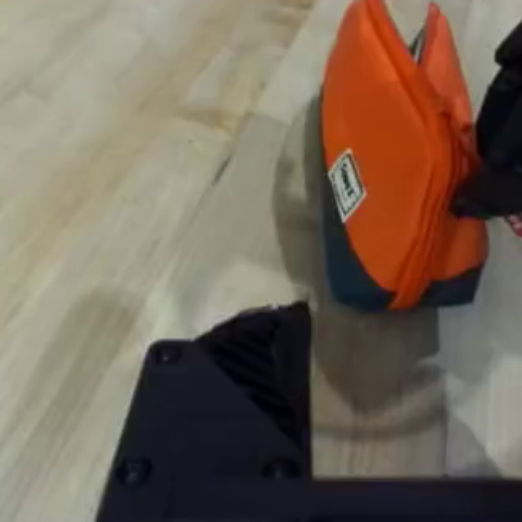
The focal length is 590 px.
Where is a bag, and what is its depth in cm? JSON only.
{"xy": [405, 252], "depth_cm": 26.1}
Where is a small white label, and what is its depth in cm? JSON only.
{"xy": [343, 176], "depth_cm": 30.1}
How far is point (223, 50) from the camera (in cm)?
43.5
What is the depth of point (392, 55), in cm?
28.4
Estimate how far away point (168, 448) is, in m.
0.110
